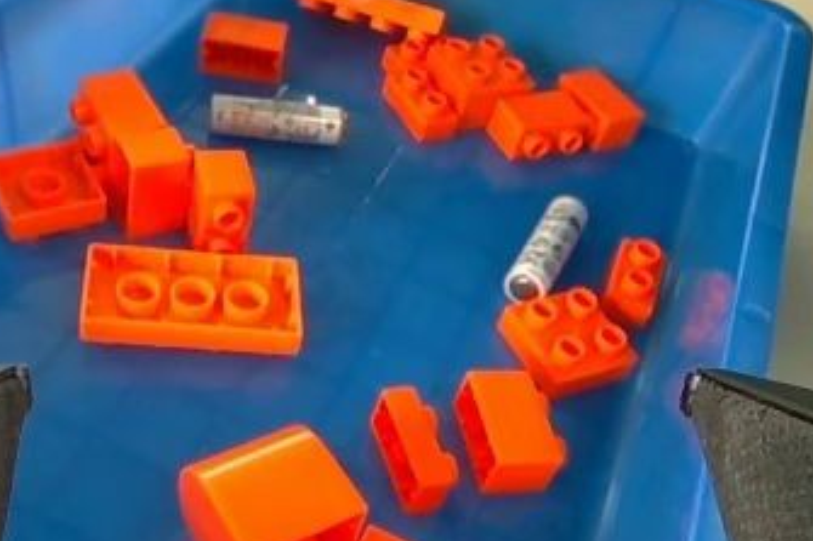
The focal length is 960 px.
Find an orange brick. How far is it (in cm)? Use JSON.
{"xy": [275, 510], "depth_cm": 20.2}
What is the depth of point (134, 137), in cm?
27.3
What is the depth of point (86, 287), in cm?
25.6
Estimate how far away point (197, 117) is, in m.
0.327
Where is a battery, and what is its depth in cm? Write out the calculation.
Location: (302, 122)
Endpoints: (211, 116), (346, 124)
Size in pixels = √((346 - 211)² + (124 - 116)²) = 135 px
True size ≈ 4.5 cm
Distance = focal length · true size / size in pixels = 960 · 4.5 / 135 = 32.0 cm
